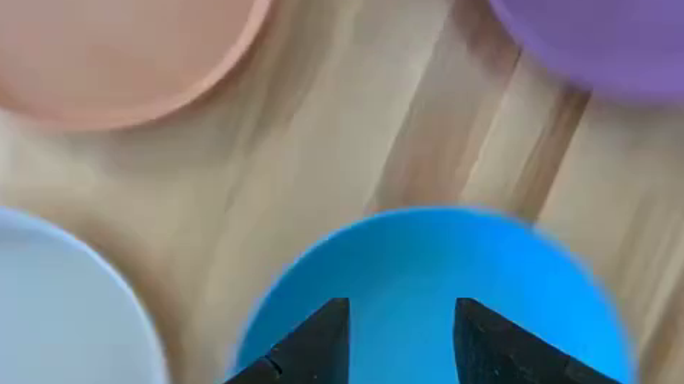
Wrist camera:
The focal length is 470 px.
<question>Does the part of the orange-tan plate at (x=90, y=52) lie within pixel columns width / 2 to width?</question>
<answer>No</answer>
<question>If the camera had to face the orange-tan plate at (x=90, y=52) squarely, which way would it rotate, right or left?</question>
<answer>Left</answer>
